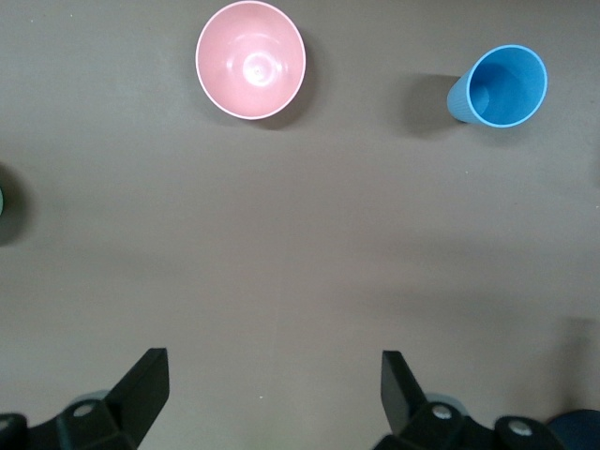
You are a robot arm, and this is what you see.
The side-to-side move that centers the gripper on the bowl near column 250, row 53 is 0.05 m left.
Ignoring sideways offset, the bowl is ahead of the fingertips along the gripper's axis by 0.34 m.
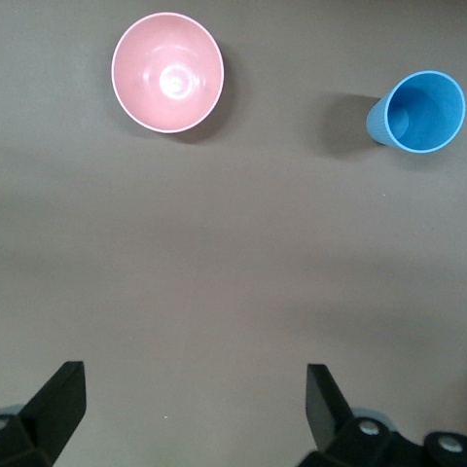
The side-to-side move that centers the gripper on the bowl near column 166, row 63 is 0.06 m left.
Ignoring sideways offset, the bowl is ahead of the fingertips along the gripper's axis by 0.35 m.
